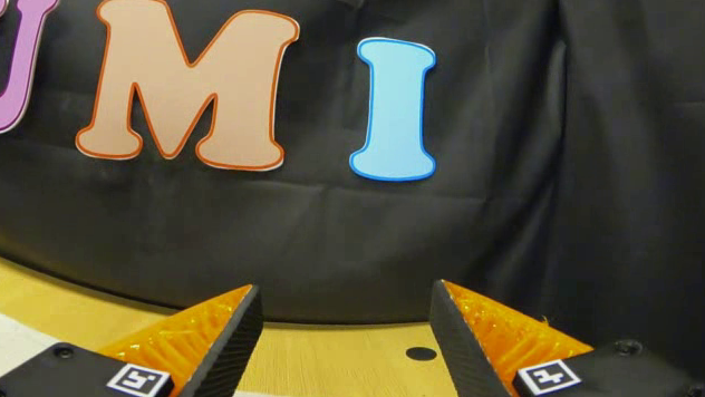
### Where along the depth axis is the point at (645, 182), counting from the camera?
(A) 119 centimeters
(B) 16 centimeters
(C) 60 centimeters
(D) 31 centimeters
C

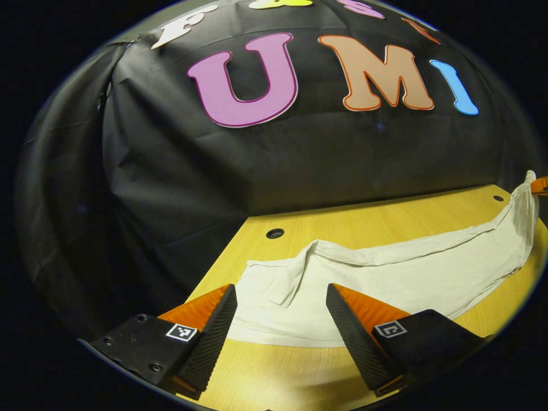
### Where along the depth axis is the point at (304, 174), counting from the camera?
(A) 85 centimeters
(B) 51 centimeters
B

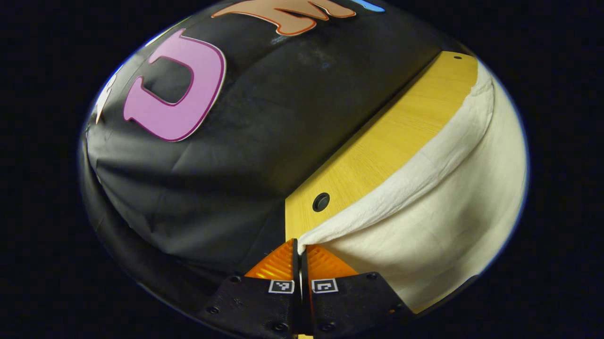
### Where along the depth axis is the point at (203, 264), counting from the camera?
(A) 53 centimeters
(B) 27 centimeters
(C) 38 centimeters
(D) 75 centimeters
C

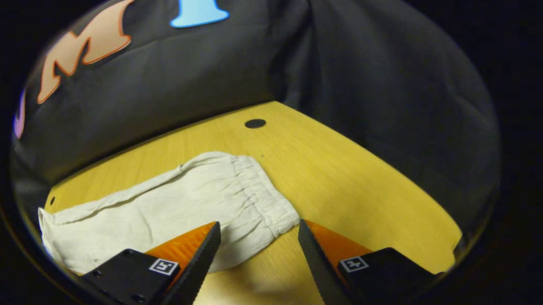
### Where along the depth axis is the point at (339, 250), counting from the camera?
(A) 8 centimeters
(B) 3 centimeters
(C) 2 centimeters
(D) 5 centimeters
A

